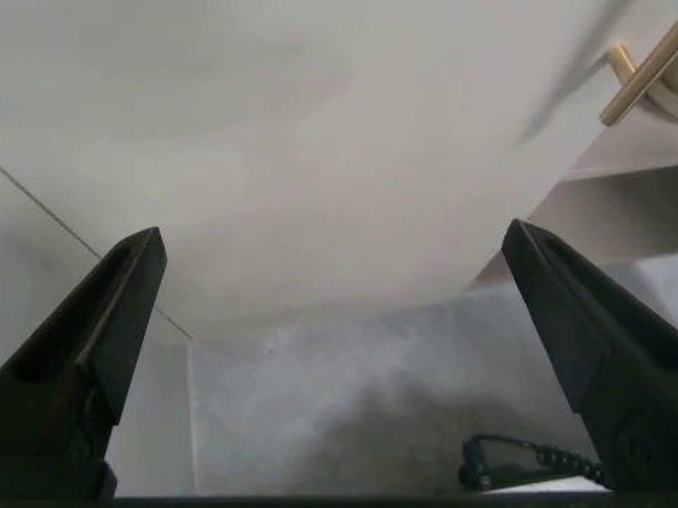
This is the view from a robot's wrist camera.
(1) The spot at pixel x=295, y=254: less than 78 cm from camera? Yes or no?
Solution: Yes.
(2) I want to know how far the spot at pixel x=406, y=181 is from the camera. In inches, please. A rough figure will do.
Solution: Approx. 13 in.
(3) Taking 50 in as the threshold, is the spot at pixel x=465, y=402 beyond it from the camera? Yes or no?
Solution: No.
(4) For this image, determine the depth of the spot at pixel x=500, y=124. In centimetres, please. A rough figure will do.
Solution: Approx. 29 cm.
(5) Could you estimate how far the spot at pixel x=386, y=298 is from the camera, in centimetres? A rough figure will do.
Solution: Approx. 59 cm.
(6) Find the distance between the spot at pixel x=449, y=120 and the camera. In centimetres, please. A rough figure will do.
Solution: Approx. 27 cm.
